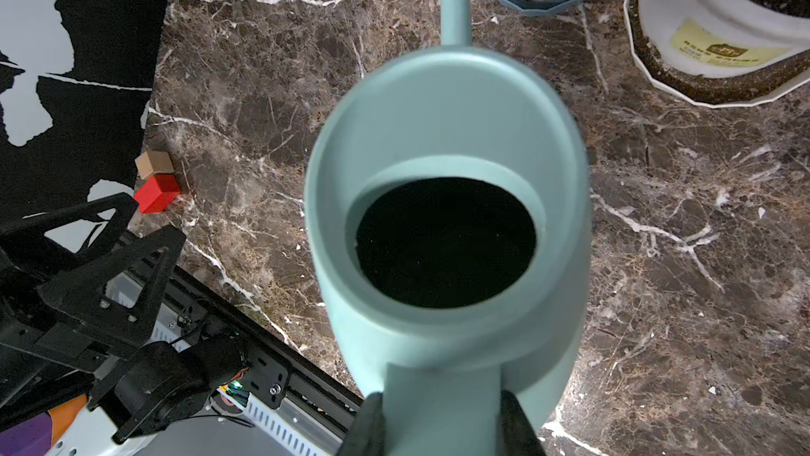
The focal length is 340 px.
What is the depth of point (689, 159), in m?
0.30
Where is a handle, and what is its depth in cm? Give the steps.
Pixel: (442, 408)
Opposite edges: (386, 434), (496, 434)
Span in the image = 496 − 386 = 110 px
True span ≈ 2.4 cm
Depth = focal length × true span / span in the image = 340 × 2.4 / 110 = 7.4 cm
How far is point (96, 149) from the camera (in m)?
0.51
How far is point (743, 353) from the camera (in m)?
0.30
